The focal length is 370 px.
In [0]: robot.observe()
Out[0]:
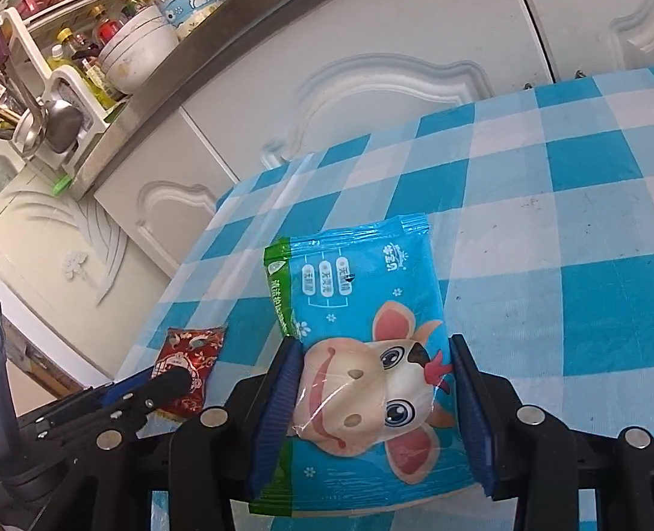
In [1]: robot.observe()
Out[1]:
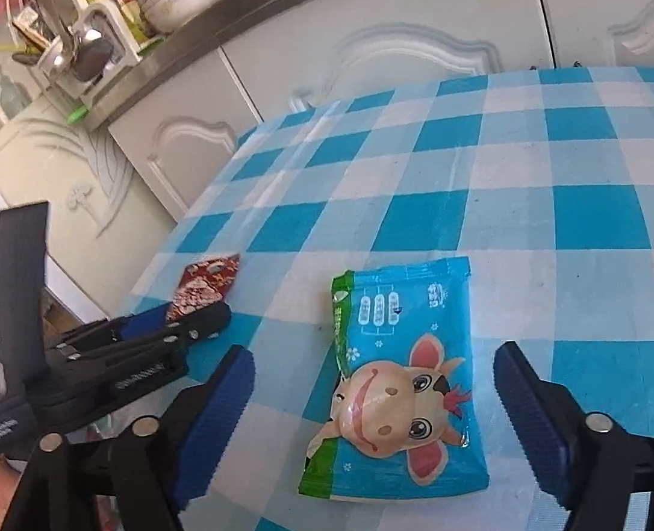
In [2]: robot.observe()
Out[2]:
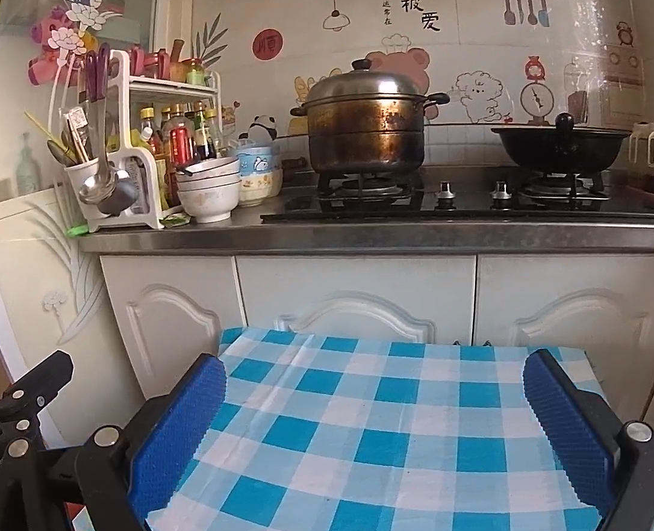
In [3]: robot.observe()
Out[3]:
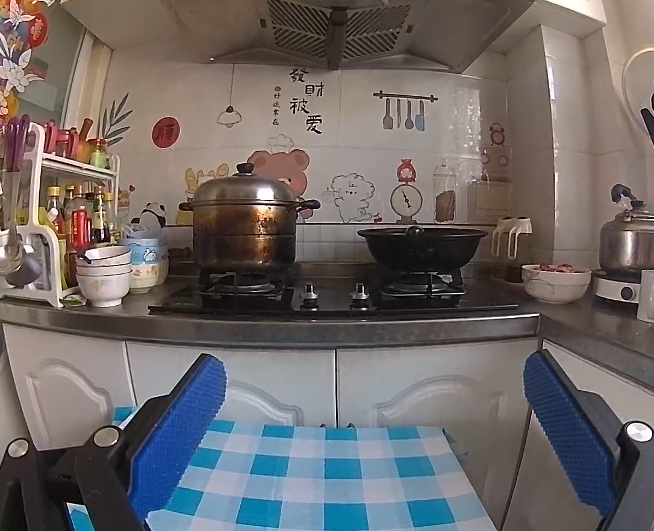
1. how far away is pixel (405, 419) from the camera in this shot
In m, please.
0.661
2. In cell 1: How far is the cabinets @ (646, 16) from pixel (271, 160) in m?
0.460
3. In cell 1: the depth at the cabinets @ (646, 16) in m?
0.206
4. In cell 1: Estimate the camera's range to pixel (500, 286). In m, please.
0.174
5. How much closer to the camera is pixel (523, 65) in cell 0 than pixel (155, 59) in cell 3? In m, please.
0.805
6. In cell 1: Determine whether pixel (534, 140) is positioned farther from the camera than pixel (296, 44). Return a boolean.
false
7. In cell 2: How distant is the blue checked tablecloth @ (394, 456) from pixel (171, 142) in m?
0.770
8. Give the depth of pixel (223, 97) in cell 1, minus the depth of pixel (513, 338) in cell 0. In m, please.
0.379
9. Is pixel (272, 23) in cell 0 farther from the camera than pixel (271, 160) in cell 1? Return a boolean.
false
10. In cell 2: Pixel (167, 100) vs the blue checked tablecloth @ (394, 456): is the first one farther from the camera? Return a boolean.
true
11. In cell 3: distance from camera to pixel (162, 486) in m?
0.076
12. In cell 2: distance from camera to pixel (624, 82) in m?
0.731
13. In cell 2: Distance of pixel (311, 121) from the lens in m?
0.728
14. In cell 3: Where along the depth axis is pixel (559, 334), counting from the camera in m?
0.559
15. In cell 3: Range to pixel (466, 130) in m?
1.120
